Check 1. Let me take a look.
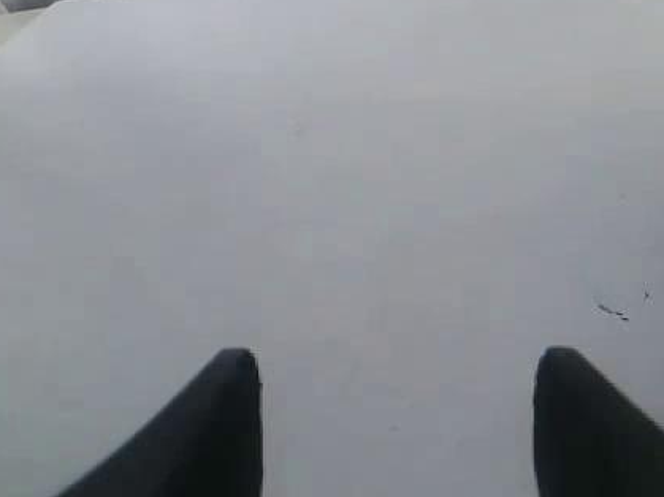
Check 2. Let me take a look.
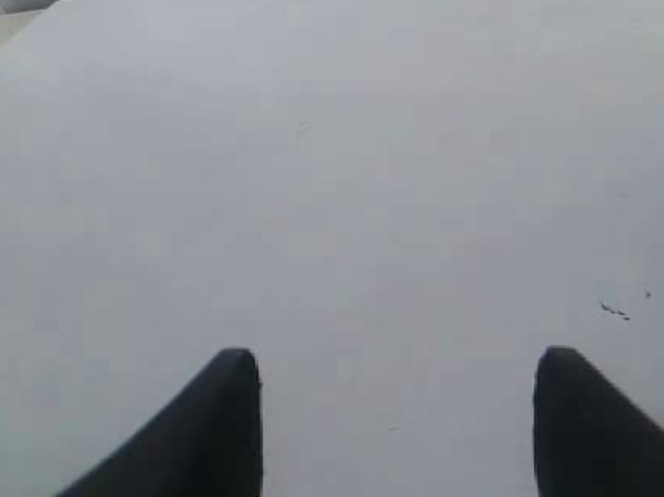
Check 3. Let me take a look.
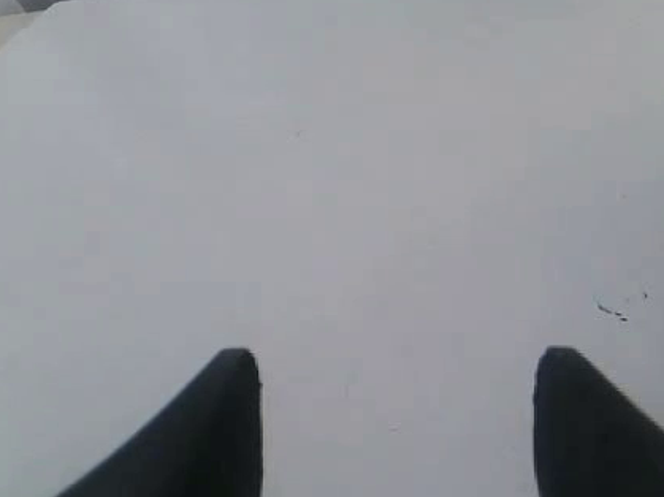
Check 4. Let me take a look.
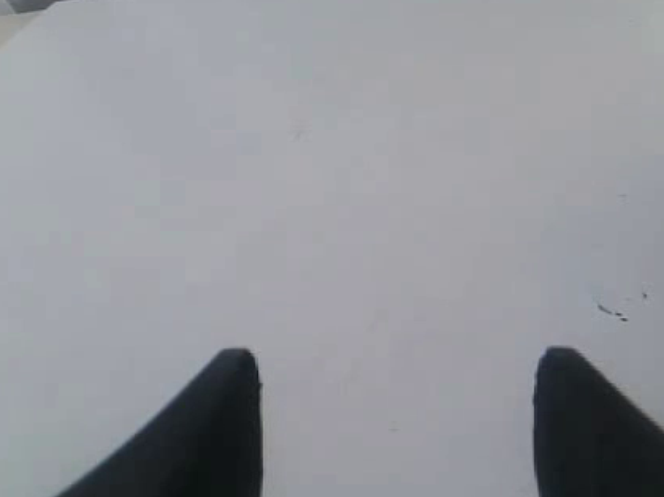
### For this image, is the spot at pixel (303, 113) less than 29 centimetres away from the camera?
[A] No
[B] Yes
[A]

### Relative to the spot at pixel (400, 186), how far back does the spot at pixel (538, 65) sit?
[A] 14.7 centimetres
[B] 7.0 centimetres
[B]

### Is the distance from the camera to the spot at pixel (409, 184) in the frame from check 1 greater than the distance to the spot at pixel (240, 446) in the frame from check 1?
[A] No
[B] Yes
[B]

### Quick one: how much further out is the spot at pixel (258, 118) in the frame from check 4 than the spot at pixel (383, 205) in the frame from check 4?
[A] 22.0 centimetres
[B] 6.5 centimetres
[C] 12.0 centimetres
[C]

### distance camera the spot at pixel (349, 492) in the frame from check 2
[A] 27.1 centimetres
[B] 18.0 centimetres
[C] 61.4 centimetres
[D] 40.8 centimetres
[A]

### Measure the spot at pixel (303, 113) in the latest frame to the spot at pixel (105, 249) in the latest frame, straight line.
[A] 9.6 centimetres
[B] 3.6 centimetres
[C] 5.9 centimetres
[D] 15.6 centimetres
[D]

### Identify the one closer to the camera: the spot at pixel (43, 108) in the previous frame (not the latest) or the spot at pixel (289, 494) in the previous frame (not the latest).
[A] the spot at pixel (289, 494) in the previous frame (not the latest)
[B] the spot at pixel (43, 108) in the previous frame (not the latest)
[A]

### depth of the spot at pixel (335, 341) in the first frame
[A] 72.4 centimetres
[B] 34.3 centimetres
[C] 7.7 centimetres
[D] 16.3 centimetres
[B]

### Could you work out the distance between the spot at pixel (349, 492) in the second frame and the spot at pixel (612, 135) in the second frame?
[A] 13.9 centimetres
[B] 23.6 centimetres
[B]

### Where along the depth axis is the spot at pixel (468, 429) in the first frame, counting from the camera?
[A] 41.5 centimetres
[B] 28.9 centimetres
[B]

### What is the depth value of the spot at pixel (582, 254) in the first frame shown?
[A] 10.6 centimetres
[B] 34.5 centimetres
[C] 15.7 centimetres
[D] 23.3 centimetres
[B]

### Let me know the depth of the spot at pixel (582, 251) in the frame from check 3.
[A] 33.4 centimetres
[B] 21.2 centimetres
[A]

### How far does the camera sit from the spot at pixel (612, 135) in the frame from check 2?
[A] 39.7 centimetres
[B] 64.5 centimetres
[A]

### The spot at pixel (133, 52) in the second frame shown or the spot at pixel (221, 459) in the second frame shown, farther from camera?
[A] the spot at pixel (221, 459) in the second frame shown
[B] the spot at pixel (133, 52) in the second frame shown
[B]

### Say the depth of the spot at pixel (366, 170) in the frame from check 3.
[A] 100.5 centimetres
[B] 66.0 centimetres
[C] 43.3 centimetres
[C]

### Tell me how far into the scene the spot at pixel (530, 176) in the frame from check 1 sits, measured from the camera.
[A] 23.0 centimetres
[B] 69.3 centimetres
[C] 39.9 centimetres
[C]

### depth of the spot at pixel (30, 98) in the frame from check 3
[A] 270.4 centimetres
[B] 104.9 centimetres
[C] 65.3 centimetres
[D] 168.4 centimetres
[C]

